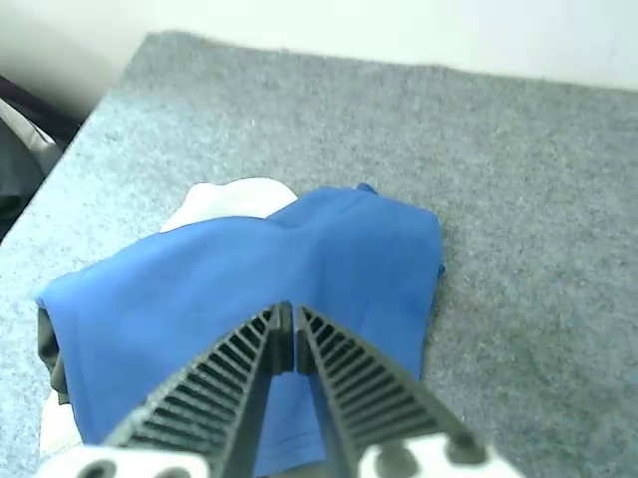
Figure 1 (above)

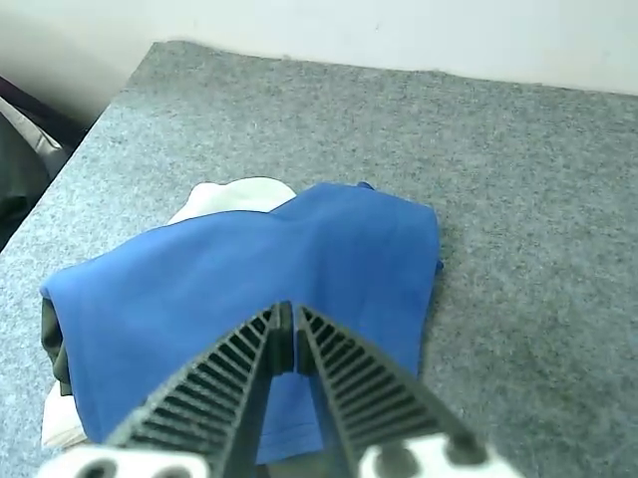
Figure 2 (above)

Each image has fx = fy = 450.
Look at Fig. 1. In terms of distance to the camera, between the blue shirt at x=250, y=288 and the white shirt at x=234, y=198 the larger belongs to the white shirt.
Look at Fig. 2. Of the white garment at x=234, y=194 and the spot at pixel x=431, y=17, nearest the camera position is the white garment at x=234, y=194.
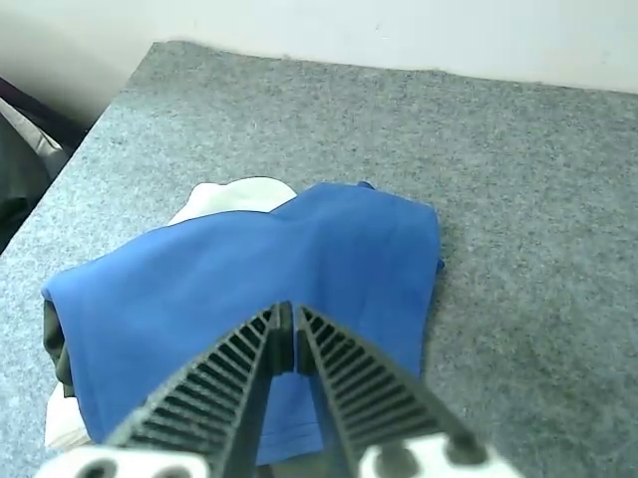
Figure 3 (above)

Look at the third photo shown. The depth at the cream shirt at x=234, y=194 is 39.1 centimeters.
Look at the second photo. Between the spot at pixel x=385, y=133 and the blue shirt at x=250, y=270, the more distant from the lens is the spot at pixel x=385, y=133.
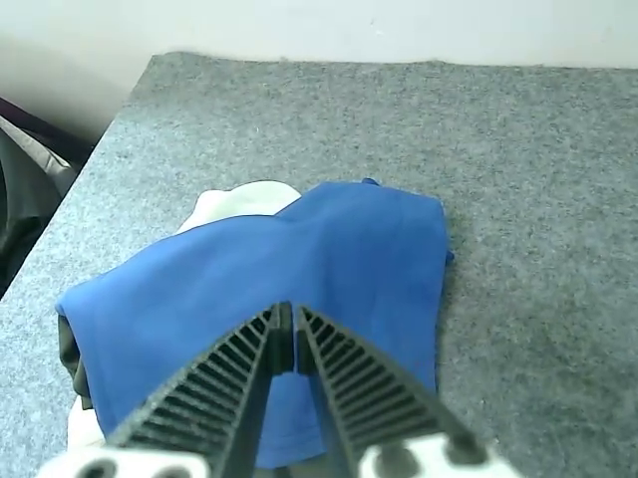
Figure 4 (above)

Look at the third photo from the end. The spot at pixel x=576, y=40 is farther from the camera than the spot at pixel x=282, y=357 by 31.5 centimeters.
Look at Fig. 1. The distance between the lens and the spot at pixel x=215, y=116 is 50.7 centimeters.
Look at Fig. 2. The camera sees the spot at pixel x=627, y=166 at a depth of 41.5 centimeters.
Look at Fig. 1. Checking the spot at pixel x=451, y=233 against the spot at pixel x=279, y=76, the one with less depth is the spot at pixel x=451, y=233.
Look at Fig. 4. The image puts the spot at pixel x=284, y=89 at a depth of 53.2 centimeters.
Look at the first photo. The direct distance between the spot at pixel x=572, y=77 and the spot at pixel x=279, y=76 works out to 31.1 centimeters.
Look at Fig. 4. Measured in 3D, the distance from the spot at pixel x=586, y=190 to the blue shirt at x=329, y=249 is 25.2 centimeters.
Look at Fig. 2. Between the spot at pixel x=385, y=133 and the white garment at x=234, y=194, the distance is 18.1 centimeters.
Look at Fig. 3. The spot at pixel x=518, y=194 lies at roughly 41.4 centimeters from the camera.
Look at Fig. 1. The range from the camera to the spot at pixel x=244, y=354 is 10.7 centimeters.
